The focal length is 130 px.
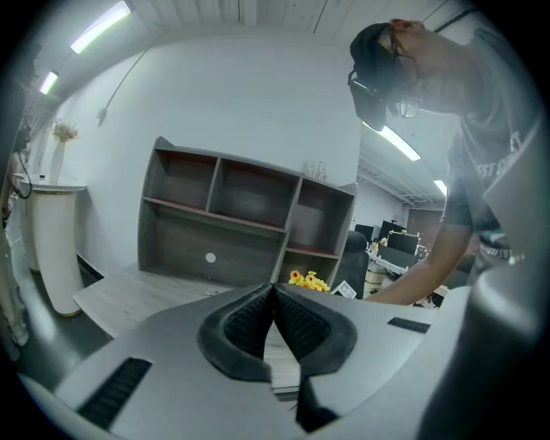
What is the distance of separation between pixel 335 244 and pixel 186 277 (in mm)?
604

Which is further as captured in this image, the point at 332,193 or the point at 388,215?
the point at 388,215

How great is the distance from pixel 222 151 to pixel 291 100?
15.77 inches

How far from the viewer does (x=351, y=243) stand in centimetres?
82.0

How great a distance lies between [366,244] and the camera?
2.716 ft

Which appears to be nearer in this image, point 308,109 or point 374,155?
point 308,109

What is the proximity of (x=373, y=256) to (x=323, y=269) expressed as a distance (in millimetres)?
2153

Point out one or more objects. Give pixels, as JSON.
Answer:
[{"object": "flowers", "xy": [308, 281]}, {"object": "tall white vase", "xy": [58, 161]}, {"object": "table", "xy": [145, 292]}]

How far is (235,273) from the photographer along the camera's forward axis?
48.1cm

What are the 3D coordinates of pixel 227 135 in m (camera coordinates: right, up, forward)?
(-0.194, 0.338, 0.453)

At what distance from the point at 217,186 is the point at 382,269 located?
2.785 metres

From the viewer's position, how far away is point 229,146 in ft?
1.499

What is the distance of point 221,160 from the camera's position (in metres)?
0.365

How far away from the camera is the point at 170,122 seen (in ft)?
1.363

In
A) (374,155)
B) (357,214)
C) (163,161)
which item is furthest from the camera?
(357,214)

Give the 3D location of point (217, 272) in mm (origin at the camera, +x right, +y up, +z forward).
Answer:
(-230, -216, 473)

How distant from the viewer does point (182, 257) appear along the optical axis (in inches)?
17.75

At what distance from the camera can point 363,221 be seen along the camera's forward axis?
10.577ft
